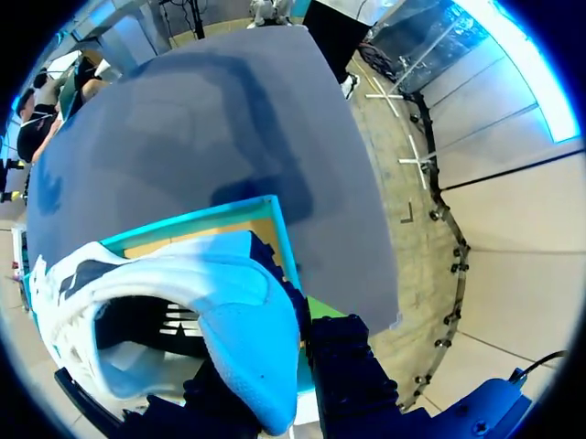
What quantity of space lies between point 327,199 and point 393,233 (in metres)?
1.088

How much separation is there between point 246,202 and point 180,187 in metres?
0.220

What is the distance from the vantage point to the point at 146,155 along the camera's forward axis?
1.116 ft

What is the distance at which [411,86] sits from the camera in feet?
3.905

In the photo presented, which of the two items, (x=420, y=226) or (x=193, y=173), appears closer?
(x=193, y=173)

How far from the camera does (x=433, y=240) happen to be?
1.285m

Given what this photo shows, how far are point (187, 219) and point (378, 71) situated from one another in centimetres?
212.0

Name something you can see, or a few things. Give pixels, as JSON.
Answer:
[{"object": "shoe", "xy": [230, 303]}]

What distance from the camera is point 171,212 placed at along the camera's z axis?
0.343 meters

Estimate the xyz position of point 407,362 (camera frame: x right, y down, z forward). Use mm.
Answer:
(1090, 1299, 1212)

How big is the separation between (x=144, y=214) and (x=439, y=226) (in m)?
1.860

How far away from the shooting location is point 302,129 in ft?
1.255

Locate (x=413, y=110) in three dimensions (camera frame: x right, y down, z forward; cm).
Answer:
(117.2, -109.4, 134.8)

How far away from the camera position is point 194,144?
1.166ft

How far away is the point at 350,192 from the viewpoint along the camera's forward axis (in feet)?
1.265

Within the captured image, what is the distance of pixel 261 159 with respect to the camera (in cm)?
36.9

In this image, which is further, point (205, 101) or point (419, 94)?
point (419, 94)

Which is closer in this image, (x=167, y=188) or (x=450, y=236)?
(x=167, y=188)
